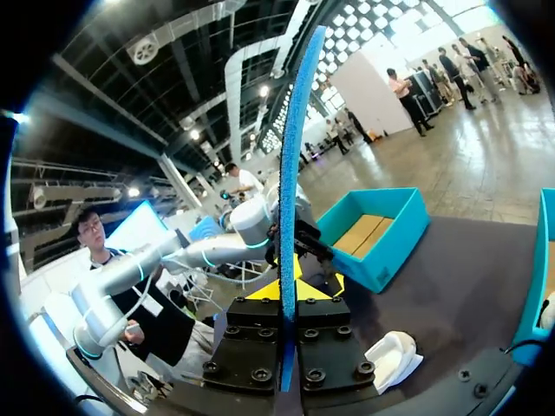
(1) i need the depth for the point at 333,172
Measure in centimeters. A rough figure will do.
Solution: The depth is 529 cm.
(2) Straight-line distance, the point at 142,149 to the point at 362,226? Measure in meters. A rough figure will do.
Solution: About 6.06 m apart.
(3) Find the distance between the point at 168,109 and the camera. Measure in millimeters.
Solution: The depth is 3891 mm.
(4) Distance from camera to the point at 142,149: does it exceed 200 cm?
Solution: yes
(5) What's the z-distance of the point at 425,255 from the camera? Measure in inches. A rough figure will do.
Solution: Maybe 16 in.
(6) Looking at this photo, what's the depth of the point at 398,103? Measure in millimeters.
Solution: That's 3868 mm.
